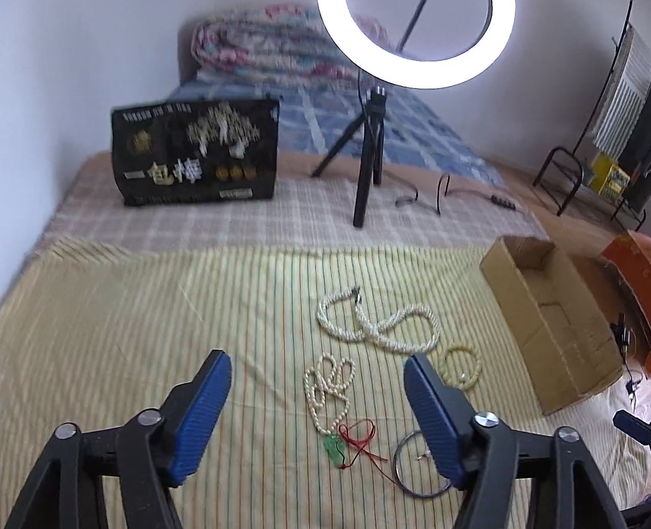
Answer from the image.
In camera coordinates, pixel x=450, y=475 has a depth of 6.2 cm.
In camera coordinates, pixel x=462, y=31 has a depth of 119.4 cm.
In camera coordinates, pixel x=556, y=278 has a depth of 42.4 cm.
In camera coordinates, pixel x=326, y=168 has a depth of 53.8 cm.
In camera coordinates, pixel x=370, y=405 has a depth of 26.2 cm.
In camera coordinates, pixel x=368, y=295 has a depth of 35.3 cm.
